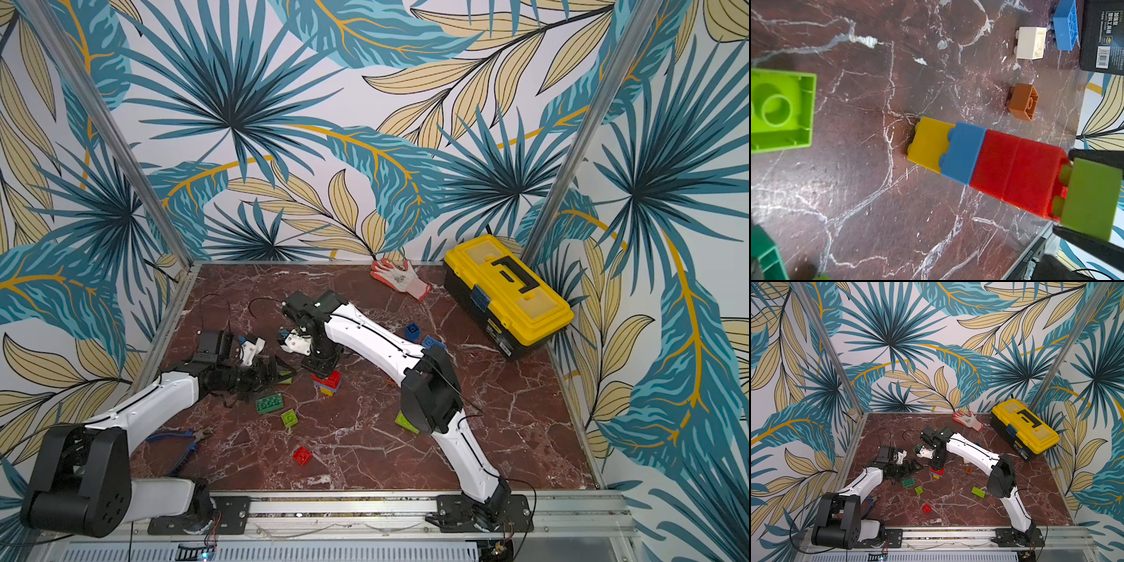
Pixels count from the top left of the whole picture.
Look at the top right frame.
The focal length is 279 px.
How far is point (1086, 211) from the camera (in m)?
0.13
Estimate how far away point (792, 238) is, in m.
0.15
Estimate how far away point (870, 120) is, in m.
0.17
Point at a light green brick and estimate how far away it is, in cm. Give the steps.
Location: (1091, 200)
Opposite edges: (1080, 232), (1094, 162)
Span in pixels = √((1094 − 1080)² + (232 − 162)²) = 71 px
Actual span ≈ 3.1 cm
Depth = focal length × actual span / span in pixels = 279 × 3.1 / 71 = 12.2 cm
